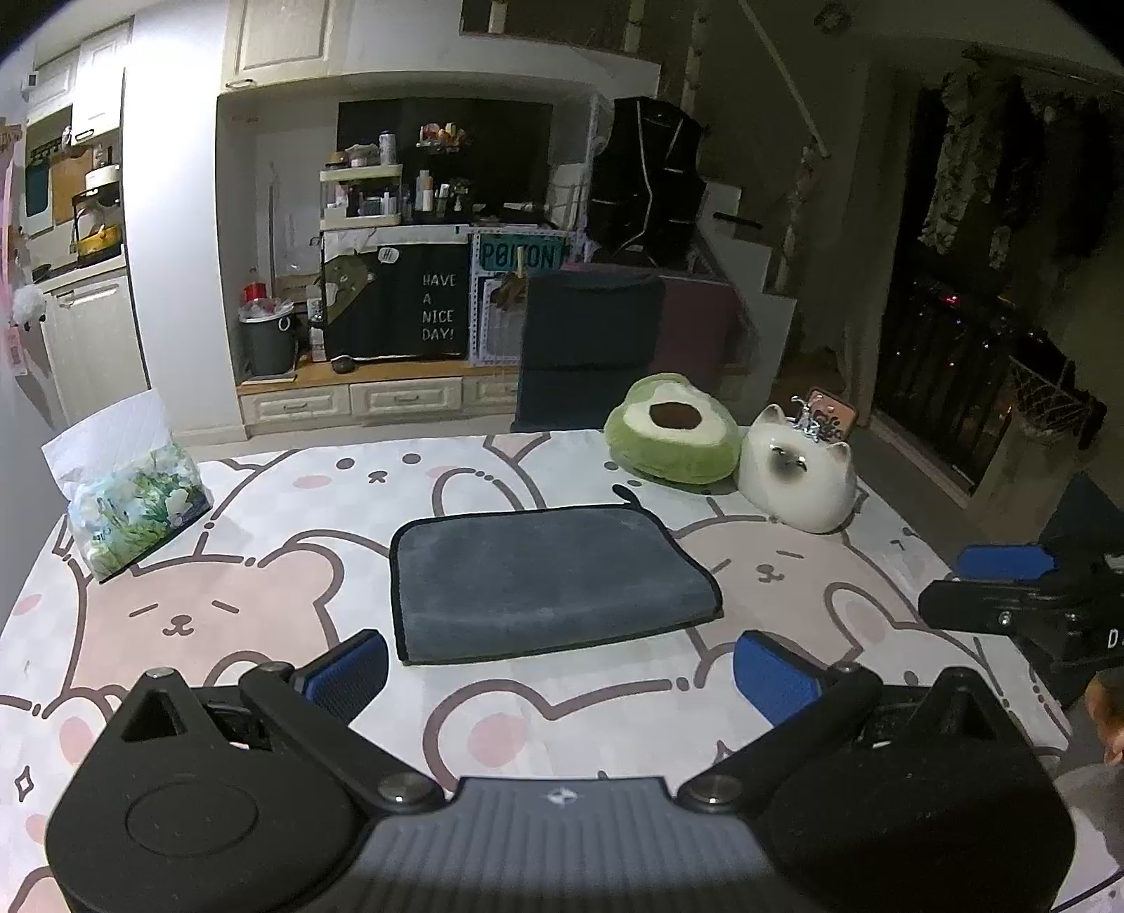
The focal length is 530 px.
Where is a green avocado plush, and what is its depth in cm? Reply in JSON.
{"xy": [675, 439], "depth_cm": 62.1}
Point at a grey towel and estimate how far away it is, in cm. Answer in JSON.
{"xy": [549, 583], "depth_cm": 49.4}
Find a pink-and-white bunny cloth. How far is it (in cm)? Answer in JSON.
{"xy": [211, 619], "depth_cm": 41.4}
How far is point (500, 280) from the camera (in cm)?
196.3
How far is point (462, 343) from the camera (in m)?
2.142
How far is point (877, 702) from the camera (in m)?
0.082
